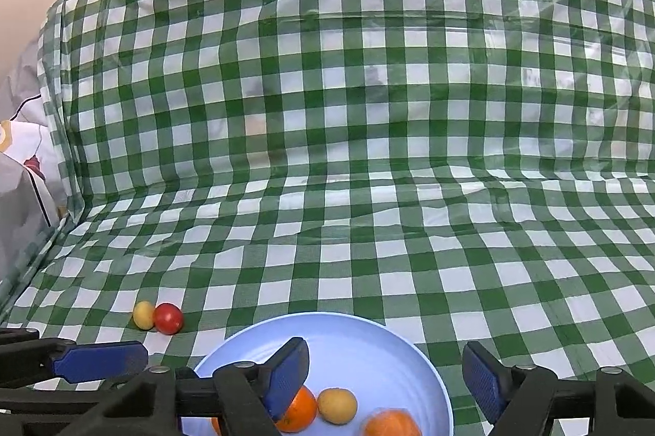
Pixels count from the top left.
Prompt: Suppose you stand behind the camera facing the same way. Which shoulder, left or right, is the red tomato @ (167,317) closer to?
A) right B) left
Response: B

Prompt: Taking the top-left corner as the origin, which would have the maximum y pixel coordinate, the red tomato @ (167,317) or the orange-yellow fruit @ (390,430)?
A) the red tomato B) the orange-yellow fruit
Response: B

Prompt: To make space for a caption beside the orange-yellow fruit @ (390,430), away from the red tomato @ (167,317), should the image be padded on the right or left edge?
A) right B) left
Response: A

